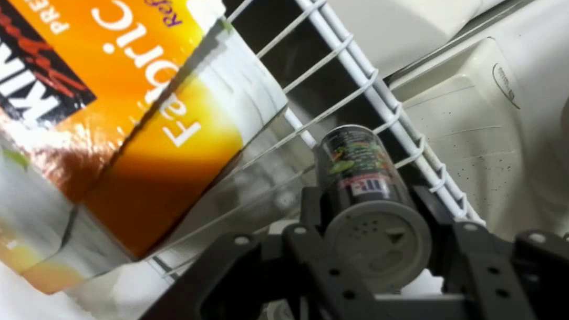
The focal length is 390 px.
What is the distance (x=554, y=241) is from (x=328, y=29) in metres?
0.143

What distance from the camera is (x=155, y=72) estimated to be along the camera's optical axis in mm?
137

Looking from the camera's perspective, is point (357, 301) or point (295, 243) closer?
point (357, 301)

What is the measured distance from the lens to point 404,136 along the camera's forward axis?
221mm

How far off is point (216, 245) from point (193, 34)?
80 mm

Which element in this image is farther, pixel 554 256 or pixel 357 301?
pixel 554 256

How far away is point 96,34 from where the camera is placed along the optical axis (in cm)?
13.1

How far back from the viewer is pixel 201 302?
0.092 m

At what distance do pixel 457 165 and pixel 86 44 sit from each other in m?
0.436

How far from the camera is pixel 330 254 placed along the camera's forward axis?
10.5 cm

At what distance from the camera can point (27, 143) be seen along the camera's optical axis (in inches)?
4.68

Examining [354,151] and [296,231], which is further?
[354,151]

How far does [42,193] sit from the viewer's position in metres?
0.125

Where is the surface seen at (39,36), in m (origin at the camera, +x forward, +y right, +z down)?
(0.124, -0.077, -0.039)

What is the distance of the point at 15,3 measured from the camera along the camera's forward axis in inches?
4.83

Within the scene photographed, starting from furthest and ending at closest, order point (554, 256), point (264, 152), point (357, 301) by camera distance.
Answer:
point (264, 152), point (554, 256), point (357, 301)

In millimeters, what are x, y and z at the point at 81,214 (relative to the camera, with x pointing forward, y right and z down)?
(127, -66, 18)

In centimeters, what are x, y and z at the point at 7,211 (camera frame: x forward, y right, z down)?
(14.3, -10.0, 1.9)

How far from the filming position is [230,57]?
19.3 cm

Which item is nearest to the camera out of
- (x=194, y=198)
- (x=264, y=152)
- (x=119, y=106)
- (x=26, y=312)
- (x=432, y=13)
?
(x=119, y=106)

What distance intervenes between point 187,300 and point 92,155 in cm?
6.2

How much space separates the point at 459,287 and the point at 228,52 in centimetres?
14.6

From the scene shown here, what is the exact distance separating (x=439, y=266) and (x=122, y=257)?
0.110m
